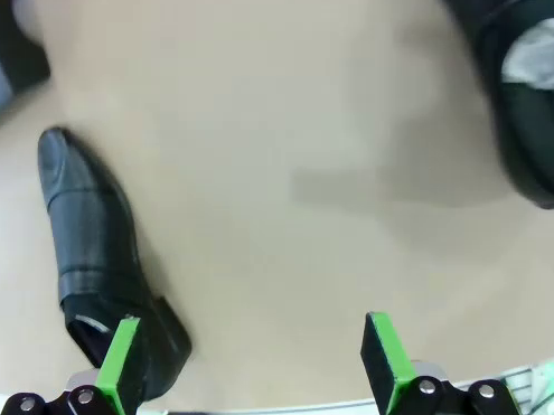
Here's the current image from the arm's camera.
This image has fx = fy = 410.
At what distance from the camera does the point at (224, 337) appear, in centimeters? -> The point at (224, 337) sits about 38.5 cm away.
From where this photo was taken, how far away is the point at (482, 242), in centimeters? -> Looks like 29.6 cm.
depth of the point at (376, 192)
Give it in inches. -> 12.2 in.
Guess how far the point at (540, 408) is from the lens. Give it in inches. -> Approximately 16.8 in.
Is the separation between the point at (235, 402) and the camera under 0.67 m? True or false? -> True
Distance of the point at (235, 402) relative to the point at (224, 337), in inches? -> Around 3.4 in.
